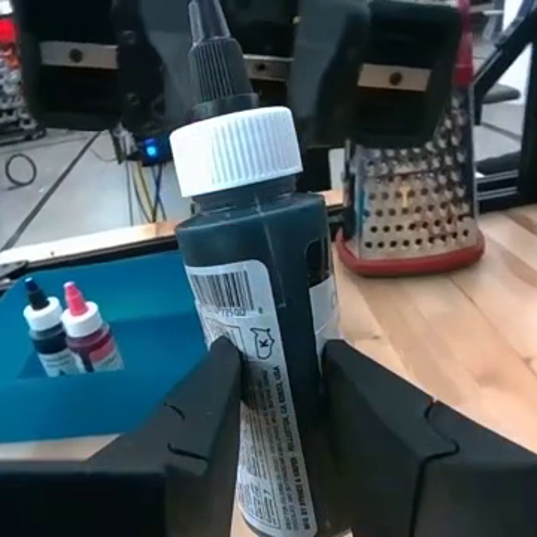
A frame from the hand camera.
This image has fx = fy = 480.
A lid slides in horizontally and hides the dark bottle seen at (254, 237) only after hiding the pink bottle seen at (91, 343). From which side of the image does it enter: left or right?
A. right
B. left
B. left
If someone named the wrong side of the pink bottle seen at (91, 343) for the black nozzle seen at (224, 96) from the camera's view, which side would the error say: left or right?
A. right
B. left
B. left
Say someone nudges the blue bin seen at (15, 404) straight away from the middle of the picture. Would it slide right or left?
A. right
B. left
B. left
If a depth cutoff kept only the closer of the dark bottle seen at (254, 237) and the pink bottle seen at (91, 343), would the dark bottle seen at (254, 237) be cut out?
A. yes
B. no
B. no
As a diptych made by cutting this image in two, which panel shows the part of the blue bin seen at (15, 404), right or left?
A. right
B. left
B. left
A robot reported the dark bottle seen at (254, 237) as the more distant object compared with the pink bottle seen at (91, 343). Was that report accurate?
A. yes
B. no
B. no
